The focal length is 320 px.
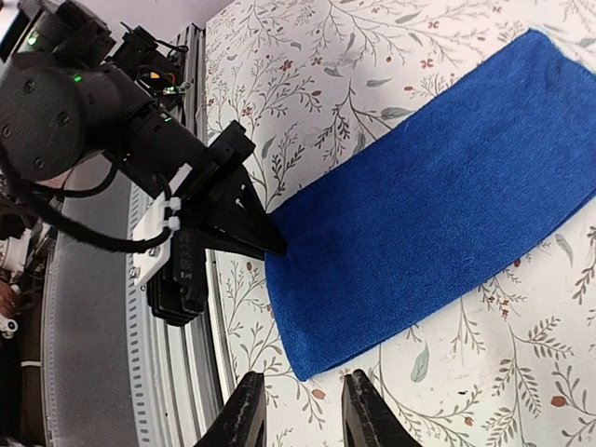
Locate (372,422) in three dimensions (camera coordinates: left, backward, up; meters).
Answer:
(-0.017, -0.063, -0.047)

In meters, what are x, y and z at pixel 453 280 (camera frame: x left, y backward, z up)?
(-0.100, -0.188, -0.039)

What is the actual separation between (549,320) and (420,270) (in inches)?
3.79

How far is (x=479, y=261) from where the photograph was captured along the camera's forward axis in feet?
0.599

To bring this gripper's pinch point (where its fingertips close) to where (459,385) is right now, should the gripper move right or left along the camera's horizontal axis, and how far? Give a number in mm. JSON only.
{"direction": "right", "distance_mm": 100}

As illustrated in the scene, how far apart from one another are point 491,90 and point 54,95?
0.295 metres

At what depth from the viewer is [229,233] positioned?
0.221 m

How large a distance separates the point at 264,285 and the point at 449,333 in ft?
0.511

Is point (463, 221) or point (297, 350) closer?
point (463, 221)

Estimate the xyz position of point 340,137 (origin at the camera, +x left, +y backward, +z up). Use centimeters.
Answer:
(-3.7, -28.2, 7.6)

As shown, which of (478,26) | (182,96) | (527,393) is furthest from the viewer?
(182,96)

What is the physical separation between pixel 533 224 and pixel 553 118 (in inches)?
3.51

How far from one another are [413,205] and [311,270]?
0.300 feet

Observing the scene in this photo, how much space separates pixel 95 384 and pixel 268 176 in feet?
1.299

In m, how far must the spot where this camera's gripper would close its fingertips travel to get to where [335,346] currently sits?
0.127

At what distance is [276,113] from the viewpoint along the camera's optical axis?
13.38 inches

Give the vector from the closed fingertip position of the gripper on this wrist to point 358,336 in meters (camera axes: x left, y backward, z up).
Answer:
(-0.039, -0.114, -0.028)

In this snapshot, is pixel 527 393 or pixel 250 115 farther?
pixel 250 115

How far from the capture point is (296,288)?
0.243 meters

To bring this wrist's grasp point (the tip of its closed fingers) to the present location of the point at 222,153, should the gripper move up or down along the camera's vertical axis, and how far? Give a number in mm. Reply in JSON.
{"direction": "up", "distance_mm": 94}

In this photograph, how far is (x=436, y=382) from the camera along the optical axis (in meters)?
0.174

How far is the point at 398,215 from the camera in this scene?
22.2 centimetres

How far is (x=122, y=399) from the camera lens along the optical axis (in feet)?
1.037

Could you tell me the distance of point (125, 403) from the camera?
311 mm

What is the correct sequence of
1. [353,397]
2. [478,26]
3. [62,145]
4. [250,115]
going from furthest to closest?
[250,115], [478,26], [62,145], [353,397]

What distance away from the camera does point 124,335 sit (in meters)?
0.350
